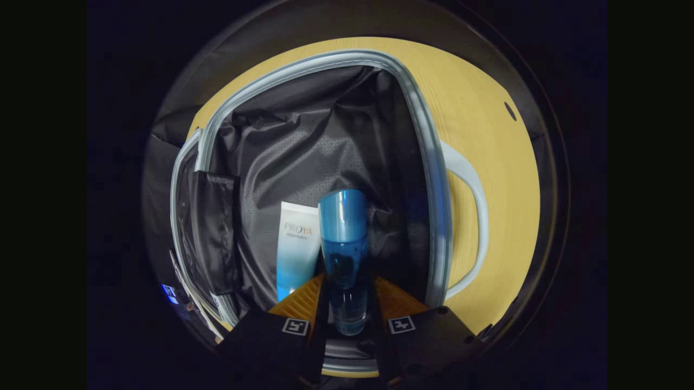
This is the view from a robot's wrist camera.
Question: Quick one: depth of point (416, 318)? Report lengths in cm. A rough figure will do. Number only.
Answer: 7

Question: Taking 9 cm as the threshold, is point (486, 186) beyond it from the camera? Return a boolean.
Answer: true

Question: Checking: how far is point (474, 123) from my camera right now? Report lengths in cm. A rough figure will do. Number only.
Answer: 19

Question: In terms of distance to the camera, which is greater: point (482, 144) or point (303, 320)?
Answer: point (482, 144)

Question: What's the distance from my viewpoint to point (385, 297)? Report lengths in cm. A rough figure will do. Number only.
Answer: 10

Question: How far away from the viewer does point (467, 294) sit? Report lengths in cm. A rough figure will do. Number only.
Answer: 19

